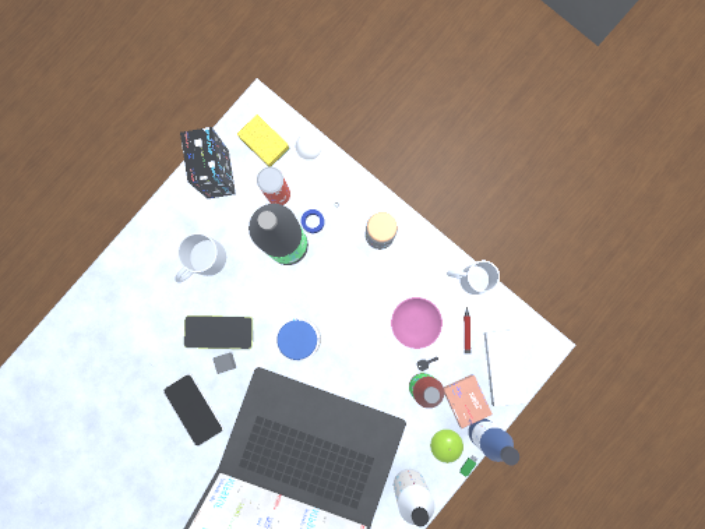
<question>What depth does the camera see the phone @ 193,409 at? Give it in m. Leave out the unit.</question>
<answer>1.24</answer>
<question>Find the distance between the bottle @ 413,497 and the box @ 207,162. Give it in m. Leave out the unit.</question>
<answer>0.74</answer>
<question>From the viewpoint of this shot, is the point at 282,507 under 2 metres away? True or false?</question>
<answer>true</answer>
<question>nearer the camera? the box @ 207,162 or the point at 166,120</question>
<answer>box @ 207,162</answer>
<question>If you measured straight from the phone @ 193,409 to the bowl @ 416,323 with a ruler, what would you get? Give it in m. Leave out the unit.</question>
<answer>0.51</answer>
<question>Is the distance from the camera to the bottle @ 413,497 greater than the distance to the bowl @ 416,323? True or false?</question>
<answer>false</answer>
